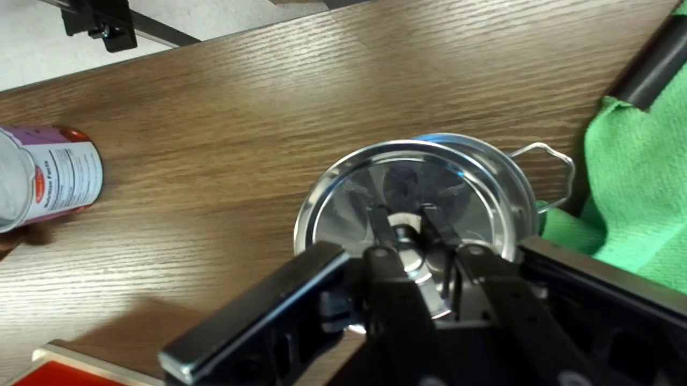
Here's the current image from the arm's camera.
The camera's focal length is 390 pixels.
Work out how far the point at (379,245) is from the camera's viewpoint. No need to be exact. 14 centimeters.
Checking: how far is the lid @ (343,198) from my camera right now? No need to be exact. 19 centimeters.
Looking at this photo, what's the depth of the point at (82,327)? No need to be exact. 33 centimeters.
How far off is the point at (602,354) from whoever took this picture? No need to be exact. 11 centimeters.
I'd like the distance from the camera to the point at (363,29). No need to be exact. 24 centimeters.
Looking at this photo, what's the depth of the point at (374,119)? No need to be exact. 25 centimeters.
